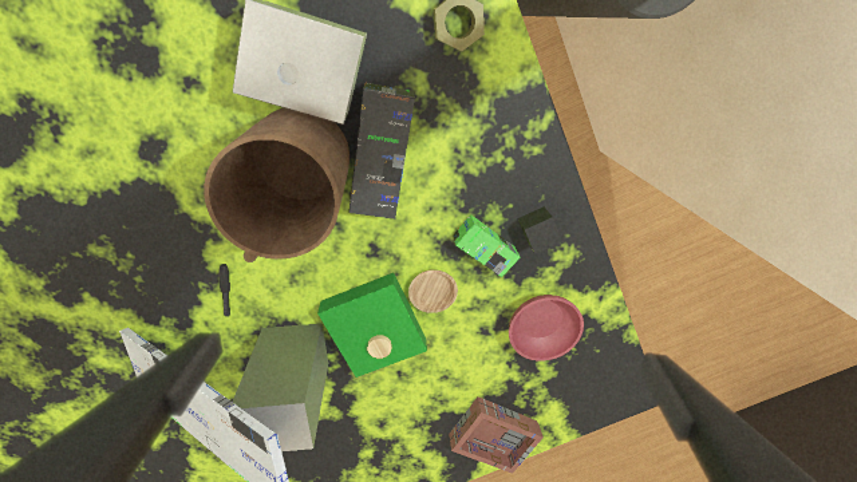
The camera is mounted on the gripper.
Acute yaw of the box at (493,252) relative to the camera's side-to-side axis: 38 deg
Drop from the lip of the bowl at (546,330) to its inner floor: 0.8 inches
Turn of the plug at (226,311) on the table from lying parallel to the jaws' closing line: 86 deg
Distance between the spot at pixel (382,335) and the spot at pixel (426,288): 2.6 inches
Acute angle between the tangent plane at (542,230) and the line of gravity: 89 deg
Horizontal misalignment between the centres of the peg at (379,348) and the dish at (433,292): 3.1 inches
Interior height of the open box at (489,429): 0.8 inches
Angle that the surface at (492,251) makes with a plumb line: 90 deg
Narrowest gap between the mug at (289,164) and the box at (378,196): 0.2 inches
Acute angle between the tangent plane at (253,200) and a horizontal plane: 89 deg
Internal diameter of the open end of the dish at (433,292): 1.8 inches
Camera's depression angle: 65 deg
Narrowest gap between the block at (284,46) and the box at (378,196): 0.3 inches
